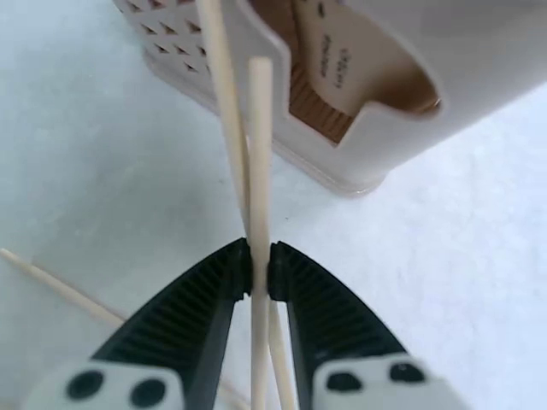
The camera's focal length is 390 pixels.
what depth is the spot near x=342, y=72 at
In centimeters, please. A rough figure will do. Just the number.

10

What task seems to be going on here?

The gripper seems to be picking up thin wooden sticks, perhaps to put them in the pale plastic container.

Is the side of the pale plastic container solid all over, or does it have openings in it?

It has openings

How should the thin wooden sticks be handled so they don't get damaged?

Grip them gently and avoid bending them, since thin wood can snap.

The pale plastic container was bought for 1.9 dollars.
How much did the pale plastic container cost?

The pale plastic container cost 1.9 dollars.

